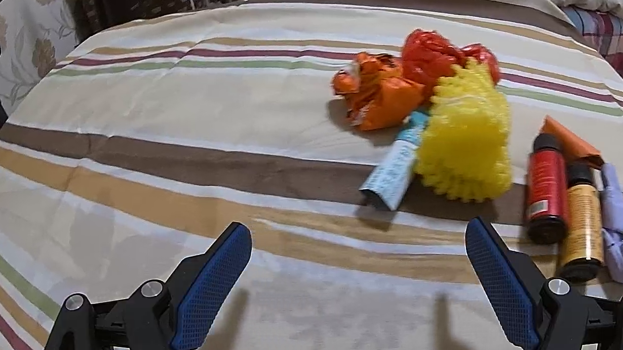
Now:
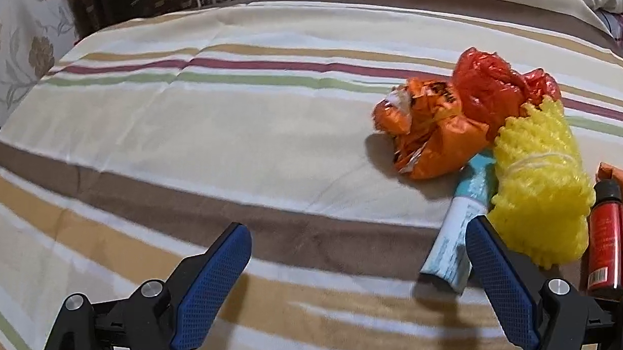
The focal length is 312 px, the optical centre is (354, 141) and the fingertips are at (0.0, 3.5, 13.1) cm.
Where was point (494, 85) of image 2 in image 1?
[432, 55]
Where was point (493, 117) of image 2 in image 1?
[430, 80]
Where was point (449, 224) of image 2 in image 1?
[386, 159]
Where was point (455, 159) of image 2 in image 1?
[393, 109]
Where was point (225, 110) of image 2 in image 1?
[215, 87]
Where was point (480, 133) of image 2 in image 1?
[415, 89]
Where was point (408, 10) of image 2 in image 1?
[376, 7]
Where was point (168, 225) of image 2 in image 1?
[164, 170]
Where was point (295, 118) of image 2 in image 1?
[272, 90]
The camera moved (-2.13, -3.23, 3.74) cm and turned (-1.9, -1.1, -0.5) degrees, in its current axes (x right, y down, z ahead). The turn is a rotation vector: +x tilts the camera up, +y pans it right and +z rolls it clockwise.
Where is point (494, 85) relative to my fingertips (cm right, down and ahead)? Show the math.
Match in image 1: (432, 55)
Lens distortion: too large to triangulate
Depth ≈ 15.8 cm
Right of the camera ≈ 7.7 cm
Down from the camera ≈ -3.1 cm
Offset = (right, down, depth) − fingertips = (7.7, -3.1, 15.8) − (0.0, 3.5, 13.1) = (7.7, -6.6, 2.7) cm
If I closed now, would that point be between the fingertips? no
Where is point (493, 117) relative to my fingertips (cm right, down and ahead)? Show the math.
Match in image 1: (430, 80)
Lens distortion: too large to triangulate
Depth ≈ 16.0 cm
Right of the camera ≈ 7.7 cm
Down from the camera ≈ -1.4 cm
Offset = (right, down, depth) − fingertips = (7.7, -1.4, 16.0) − (0.0, 3.5, 13.1) = (7.7, -4.9, 2.9) cm
If I closed now, would that point be between the fingertips? no
